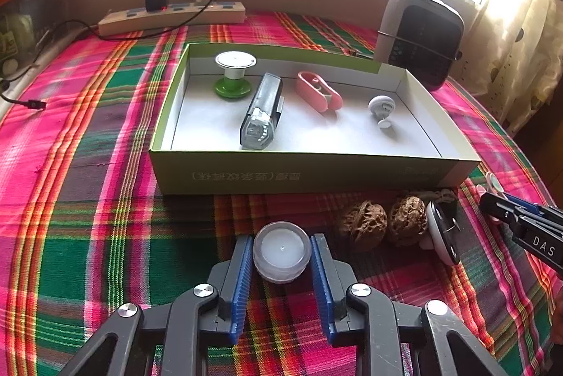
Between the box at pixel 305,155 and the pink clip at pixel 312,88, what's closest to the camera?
the box
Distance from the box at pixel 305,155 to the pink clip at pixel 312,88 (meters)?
about 0.104 meters
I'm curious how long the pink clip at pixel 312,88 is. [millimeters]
about 47 millimeters
